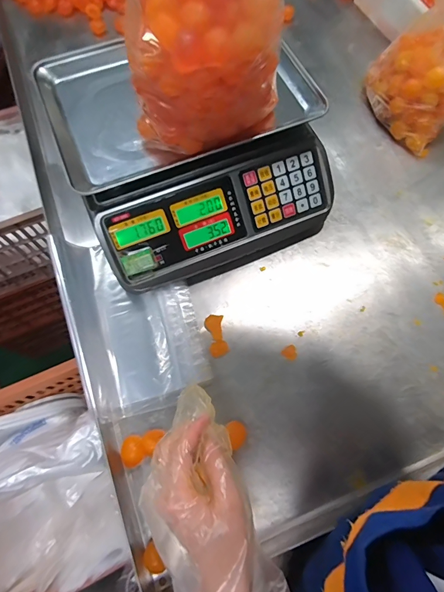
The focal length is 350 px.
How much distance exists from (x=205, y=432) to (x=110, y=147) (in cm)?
36.0

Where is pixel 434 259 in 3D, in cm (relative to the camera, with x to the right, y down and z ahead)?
(31.9, -5.4, 52.4)

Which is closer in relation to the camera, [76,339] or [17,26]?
[76,339]

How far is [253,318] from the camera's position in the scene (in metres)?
0.492

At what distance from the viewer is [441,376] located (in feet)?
1.518

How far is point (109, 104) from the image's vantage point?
1.539 feet

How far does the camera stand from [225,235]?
0.486m

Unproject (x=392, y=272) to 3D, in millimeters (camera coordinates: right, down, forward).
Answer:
(252, -35, 517)

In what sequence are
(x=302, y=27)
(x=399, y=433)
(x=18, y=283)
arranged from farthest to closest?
(x=18, y=283), (x=302, y=27), (x=399, y=433)

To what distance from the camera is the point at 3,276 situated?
0.849 meters

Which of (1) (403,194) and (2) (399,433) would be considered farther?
(1) (403,194)

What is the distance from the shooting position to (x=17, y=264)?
841mm

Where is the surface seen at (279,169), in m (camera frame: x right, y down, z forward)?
(0.078, -0.174, 0.479)

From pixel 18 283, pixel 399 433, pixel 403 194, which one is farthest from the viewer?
pixel 18 283

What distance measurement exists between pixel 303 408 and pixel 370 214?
320 millimetres

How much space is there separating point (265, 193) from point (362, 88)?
35.3 cm

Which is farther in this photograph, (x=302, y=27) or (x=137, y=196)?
(x=302, y=27)

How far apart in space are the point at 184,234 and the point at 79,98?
229 millimetres

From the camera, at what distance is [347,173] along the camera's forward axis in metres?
0.577

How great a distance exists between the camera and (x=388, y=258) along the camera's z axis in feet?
1.718

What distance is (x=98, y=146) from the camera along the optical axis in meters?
0.444

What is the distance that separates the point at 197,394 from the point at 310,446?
0.645 feet

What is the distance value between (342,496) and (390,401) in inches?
5.18
